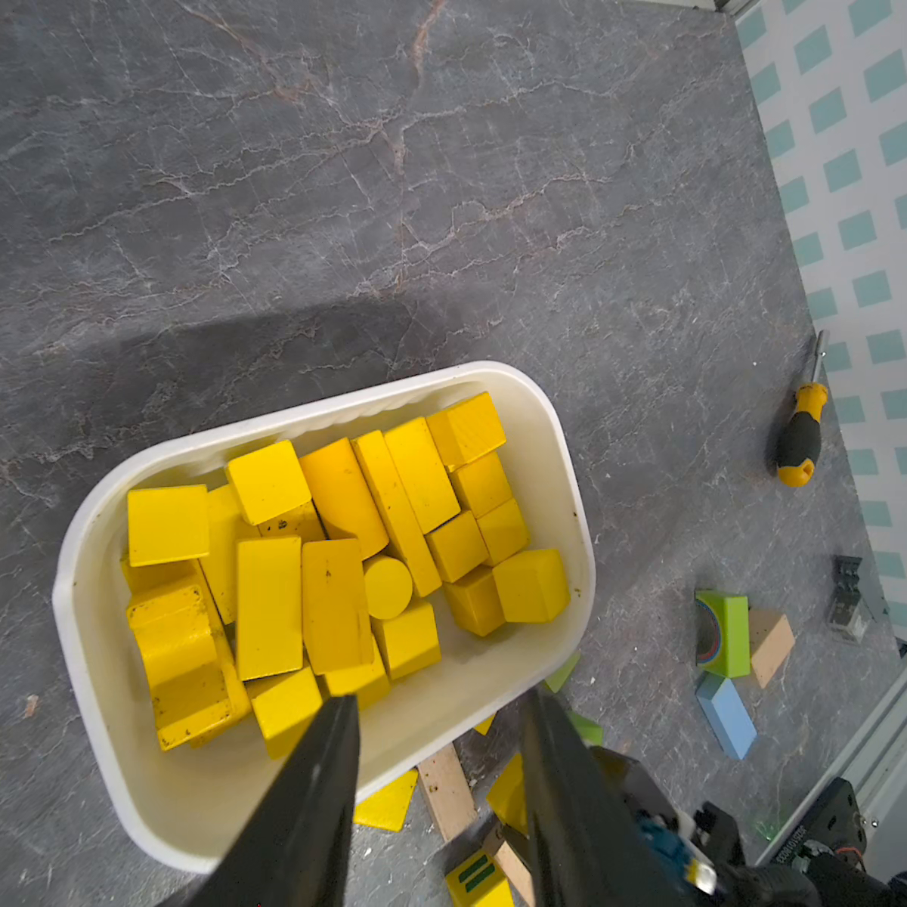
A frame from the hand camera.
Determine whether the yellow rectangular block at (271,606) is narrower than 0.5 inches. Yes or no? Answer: no
